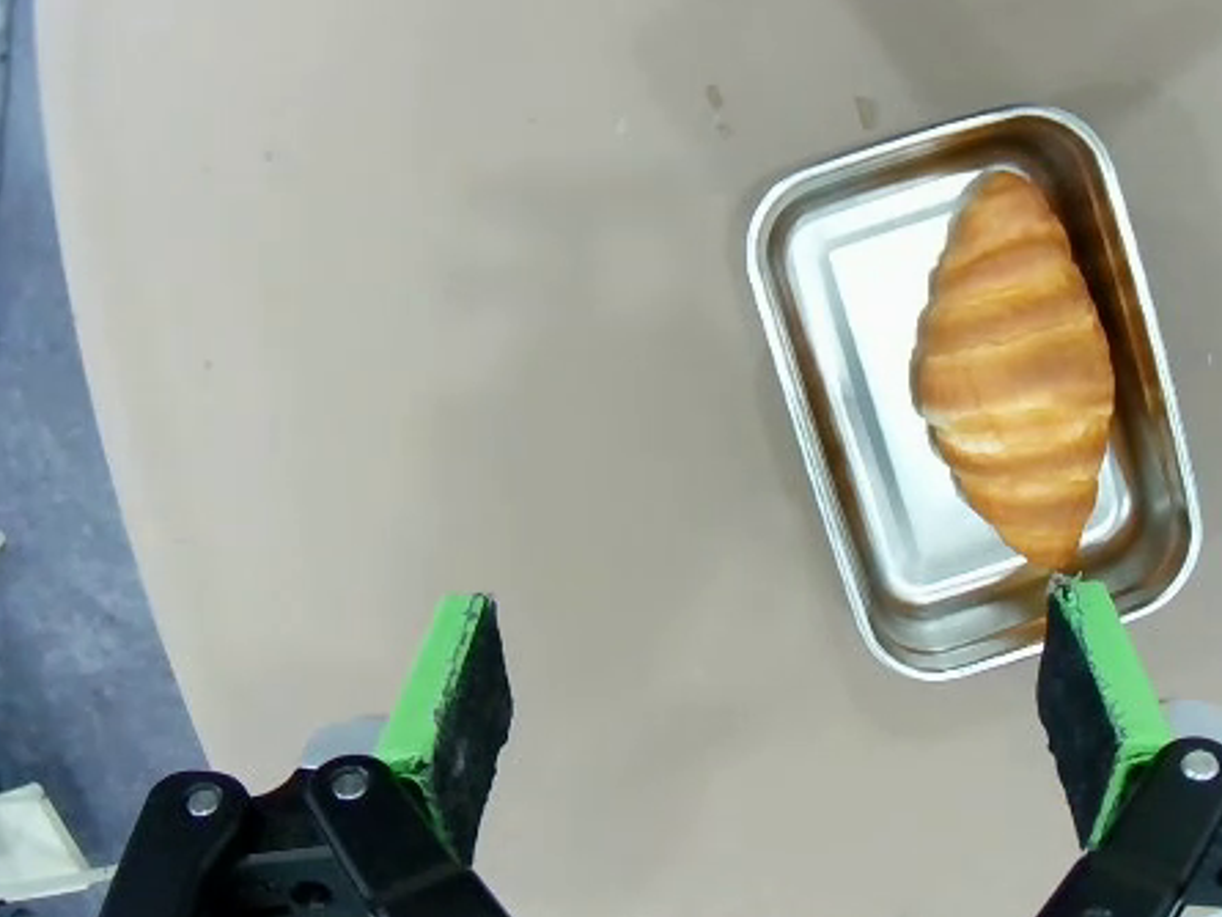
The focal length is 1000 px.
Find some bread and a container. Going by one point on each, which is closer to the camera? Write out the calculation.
Bread: at (1011, 369), depth ≈ 33.0 cm
Container: at (847, 231), depth ≈ 36.8 cm
Depths: 33.0 < 36.8
Answer: bread
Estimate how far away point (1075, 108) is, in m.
0.363
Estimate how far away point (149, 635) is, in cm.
129.1
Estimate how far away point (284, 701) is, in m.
0.405
